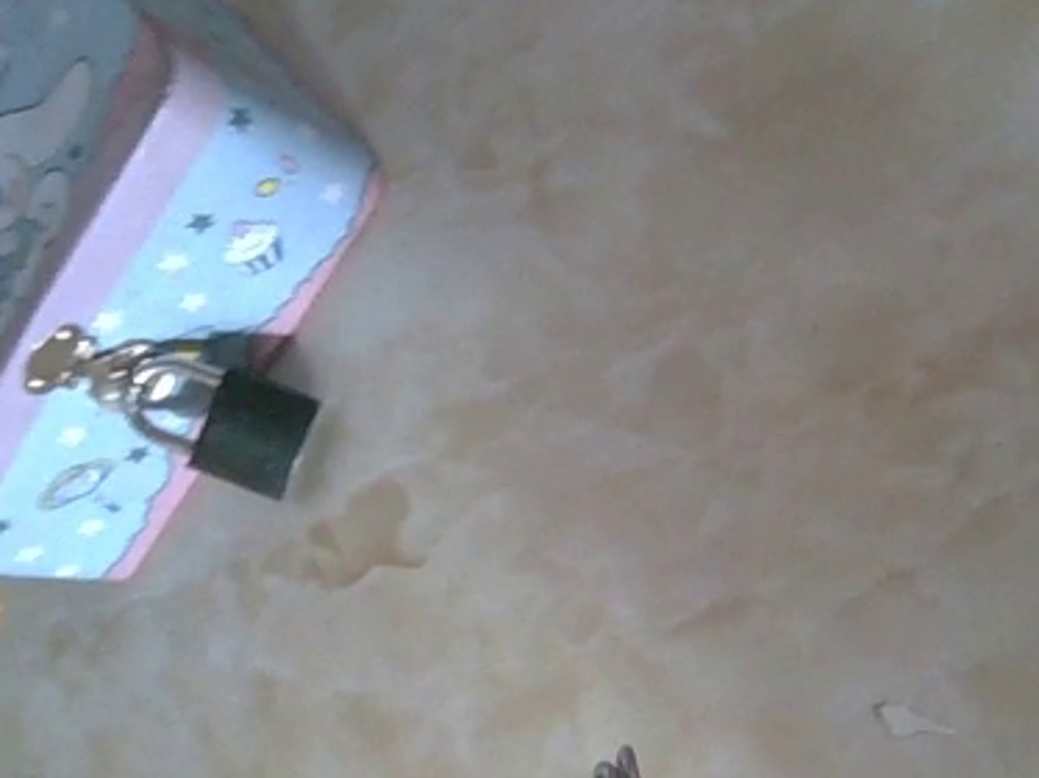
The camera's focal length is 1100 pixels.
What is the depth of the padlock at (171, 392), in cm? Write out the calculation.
Physical span ~ 3.2 cm
Endpoints: (149, 441), (196, 340)
Span in the image = sqrt((196 - 149)**2 + (441 - 340)**2) = 111 px
Depth = focal length * physical span / span in the image = 1100 * 3.2 / 111 = 31.7 cm
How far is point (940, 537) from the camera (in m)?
0.223
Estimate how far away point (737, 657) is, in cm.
24.4
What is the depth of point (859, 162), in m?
0.243
